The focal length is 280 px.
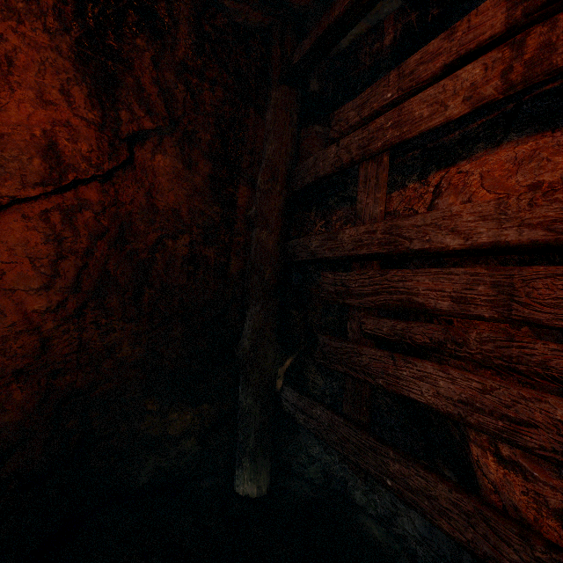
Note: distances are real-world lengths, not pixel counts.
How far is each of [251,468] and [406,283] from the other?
2226mm

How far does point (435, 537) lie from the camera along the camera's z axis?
198 cm

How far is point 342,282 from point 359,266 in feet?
0.54

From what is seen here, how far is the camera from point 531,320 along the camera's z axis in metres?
1.12

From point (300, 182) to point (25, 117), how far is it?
202 centimetres

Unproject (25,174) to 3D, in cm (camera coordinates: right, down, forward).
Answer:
(-169, -71, 186)

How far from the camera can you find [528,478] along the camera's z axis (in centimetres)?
116

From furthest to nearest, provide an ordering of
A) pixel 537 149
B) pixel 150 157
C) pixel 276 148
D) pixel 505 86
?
pixel 276 148 → pixel 150 157 → pixel 537 149 → pixel 505 86

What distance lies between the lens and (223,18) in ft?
8.99

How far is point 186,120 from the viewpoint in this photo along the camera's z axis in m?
2.70

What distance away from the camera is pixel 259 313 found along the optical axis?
2.67 m

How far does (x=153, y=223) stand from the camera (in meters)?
2.55

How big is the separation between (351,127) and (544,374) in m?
1.87

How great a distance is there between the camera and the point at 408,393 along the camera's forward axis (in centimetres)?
154

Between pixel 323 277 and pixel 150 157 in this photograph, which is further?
pixel 150 157

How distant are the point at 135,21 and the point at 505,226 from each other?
3170 mm

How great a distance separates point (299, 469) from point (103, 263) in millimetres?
2753

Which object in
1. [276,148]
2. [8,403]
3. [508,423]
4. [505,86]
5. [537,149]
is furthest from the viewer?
[276,148]

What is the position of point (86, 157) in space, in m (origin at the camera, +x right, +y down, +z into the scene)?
(-1.44, -0.91, 2.08)

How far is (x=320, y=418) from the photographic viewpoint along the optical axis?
2.11 meters

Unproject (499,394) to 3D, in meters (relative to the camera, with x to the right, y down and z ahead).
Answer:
(0.92, 0.48, 1.19)

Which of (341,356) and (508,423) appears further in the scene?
(341,356)

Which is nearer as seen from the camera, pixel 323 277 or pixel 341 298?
pixel 341 298
